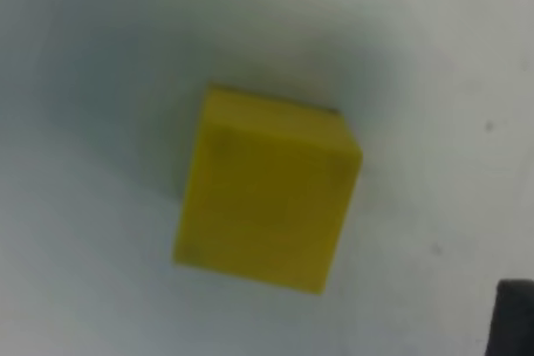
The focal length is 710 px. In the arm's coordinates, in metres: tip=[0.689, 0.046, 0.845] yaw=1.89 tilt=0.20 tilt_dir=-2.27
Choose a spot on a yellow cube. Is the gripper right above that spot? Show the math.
Yellow cube: at (267, 191)
Where the gripper would land: (249, 240)
Error right in the picture ≈ 0.004 m
Error up in the picture ≈ 0.011 m
Picture right, in the arm's axes = (cos(yaw), sin(yaw)) = (cos(1.89), sin(1.89)) = (-0.314, 0.949)
Picture up, in the arm's axes = (-sin(yaw), cos(yaw)) = (-0.949, -0.314)
Move = error right * picture right + error up * picture up = 0.004 * (-0.314, 0.949) + 0.011 * (-0.949, -0.314) = (-0.012, 0.000) m
Goal = tip + move = (0.689, 0.046) + (-0.012, 0.000) = (0.677, 0.046) m
Length of the move = sqrt((-0.012)^2 + 0.000^2) = 0.012 m
Lined up (within 0.02 m)? 0.012 < 0.02, so yes
